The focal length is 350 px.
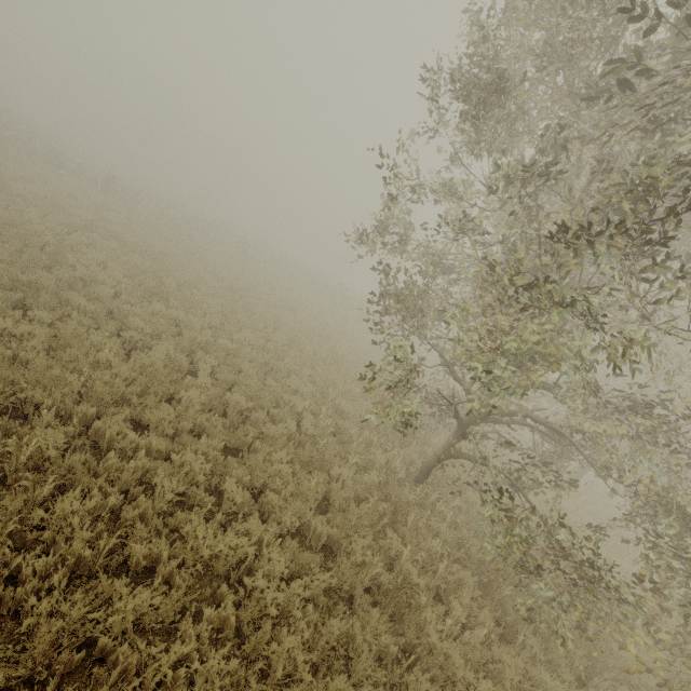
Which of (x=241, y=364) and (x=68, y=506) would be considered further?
(x=241, y=364)

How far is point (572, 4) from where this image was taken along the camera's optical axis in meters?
4.91

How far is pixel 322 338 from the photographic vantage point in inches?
706

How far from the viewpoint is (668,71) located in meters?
2.67

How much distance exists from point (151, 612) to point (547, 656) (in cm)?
620

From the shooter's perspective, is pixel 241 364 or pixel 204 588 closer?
pixel 204 588

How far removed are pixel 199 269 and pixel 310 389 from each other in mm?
11133

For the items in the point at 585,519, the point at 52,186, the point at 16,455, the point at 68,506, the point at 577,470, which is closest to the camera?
the point at 68,506

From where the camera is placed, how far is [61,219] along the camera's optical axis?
46.0 ft

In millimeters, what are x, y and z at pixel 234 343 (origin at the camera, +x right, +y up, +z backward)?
(-3416, 50, -10664)

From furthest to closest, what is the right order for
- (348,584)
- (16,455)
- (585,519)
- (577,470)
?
(577,470) > (585,519) > (348,584) > (16,455)

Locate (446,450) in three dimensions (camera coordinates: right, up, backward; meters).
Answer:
(2.40, -2.51, -8.23)

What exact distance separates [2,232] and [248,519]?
11.8m

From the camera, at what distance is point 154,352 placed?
26.6 feet

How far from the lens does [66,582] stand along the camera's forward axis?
3.39 meters

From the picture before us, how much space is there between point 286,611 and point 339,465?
3.50m

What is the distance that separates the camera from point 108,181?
991 inches

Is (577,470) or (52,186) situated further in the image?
(52,186)

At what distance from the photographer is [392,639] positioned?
15.2ft

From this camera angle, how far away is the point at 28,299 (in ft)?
25.7

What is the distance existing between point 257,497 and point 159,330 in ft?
19.0

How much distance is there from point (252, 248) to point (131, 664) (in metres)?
29.3
